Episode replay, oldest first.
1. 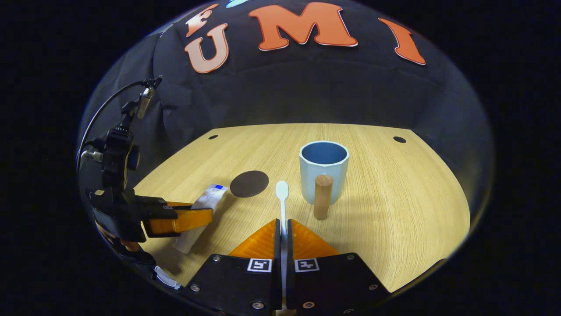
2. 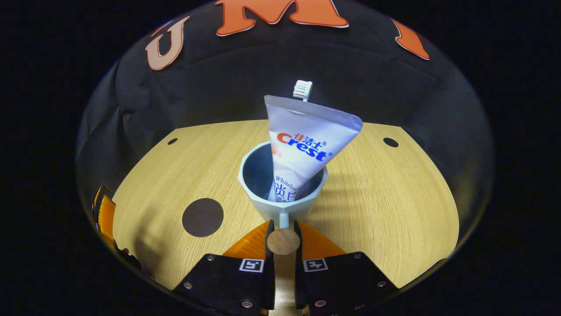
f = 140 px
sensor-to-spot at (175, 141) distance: 447 mm.
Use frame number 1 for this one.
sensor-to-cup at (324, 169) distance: 163 mm.
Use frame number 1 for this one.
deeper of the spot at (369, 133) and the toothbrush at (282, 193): The spot at (369, 133).
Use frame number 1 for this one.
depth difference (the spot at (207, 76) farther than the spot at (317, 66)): 110 mm.
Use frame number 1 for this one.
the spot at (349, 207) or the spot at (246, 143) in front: The spot at (349, 207).
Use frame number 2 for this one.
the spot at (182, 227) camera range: 188 mm.
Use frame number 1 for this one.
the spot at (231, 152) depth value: 446 mm.
